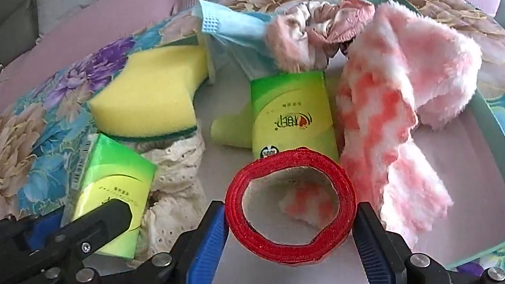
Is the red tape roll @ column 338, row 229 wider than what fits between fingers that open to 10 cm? no
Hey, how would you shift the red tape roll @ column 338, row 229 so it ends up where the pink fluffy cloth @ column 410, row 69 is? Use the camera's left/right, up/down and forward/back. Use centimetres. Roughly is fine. 4 cm to the right, 7 cm up, 1 cm forward
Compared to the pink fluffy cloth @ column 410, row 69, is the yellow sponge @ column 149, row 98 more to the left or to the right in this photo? left
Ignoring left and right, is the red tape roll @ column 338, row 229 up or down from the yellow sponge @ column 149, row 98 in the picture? down
